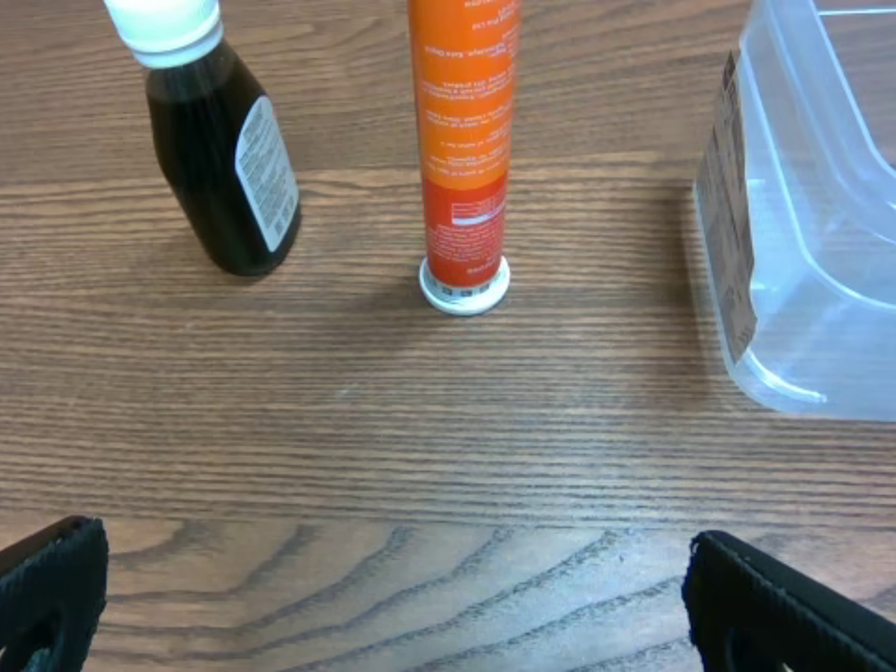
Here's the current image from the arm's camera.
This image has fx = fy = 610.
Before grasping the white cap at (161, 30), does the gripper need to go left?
yep
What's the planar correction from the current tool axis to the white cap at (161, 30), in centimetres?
left 6.4 centimetres and up 7.5 centimetres
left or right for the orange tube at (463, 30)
right
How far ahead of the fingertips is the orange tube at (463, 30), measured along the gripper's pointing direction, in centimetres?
8.4 centimetres
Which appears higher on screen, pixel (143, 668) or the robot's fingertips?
the robot's fingertips
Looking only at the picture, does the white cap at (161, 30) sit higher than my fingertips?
yep
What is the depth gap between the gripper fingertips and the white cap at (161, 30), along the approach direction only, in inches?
4.6 inches
